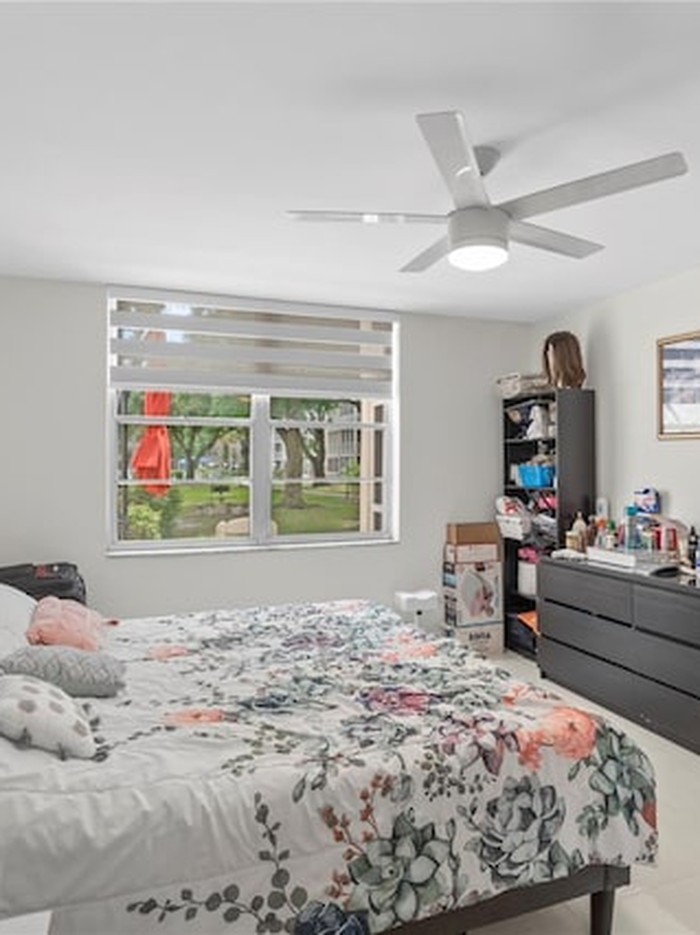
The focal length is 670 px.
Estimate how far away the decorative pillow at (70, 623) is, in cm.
259.8
